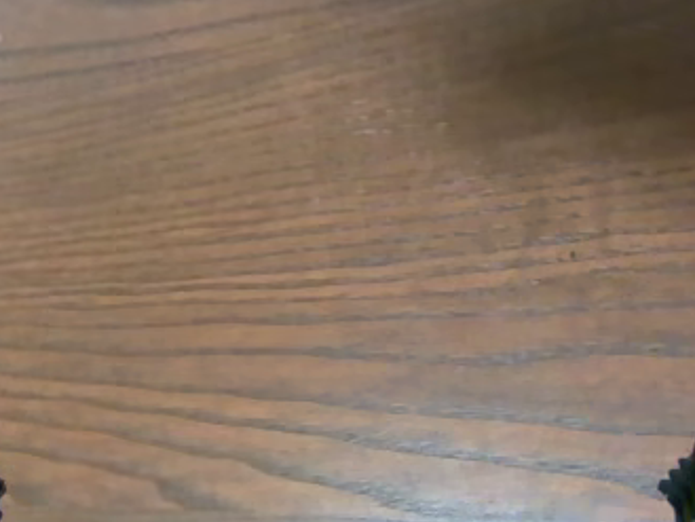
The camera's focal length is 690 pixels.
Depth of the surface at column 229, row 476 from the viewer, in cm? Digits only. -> 26.7
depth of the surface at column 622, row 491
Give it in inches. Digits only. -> 8.7
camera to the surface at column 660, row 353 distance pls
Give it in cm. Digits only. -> 22.1
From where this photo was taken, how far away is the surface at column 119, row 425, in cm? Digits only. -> 28.6
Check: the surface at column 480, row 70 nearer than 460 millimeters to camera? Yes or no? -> yes
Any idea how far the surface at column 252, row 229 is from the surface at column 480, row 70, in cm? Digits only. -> 10.5
